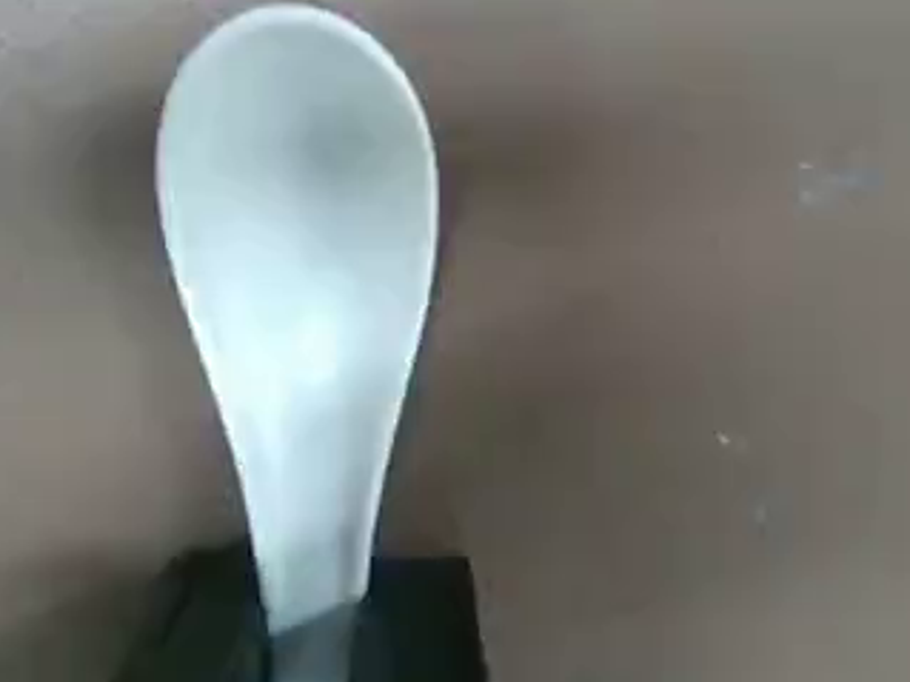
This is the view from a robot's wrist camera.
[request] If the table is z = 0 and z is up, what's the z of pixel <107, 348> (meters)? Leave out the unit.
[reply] 0.000
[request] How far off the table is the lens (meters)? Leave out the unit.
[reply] 0.152
